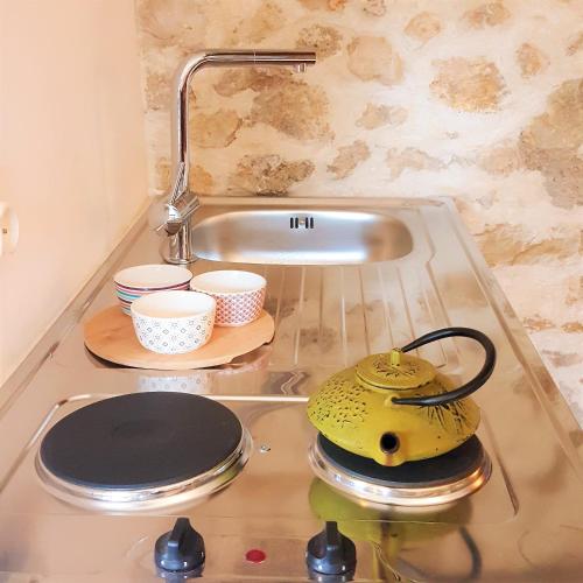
Depth of the striped bowl at (148,282) from the viewer?
1.63m
From where this photo was taken, how far away is the teapot lid?
1.22m
What is the depth value of the burner metal rim at (149,493)?
1.16m
Depth check: is the surface at (260,377) in front of the sink basin from the camera's point of view?
yes
Camera distance of the ceramic bowl at (173,321)?
1.43m
Find the depth of the yellow cast iron teapot.
1.18m
Which of these is closer to the viewer: the surface at (253,395) or the surface at (531,53)?
the surface at (253,395)
depth from camera for the surface at (302,271)
1.78m
